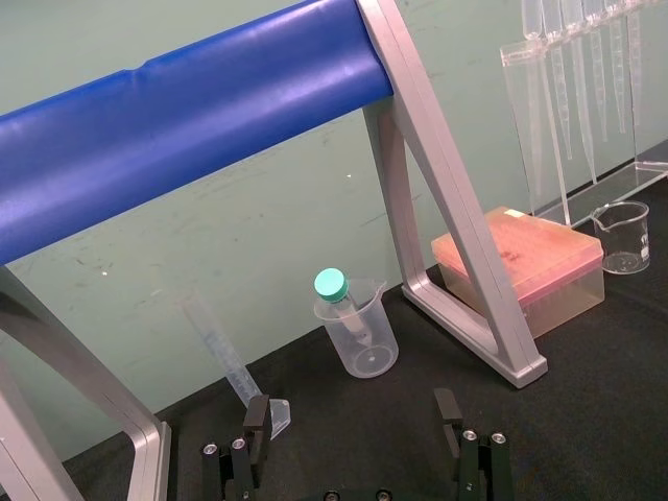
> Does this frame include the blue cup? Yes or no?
no
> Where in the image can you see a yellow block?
I can't find the yellow block in this picture.
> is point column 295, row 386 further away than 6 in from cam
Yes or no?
yes
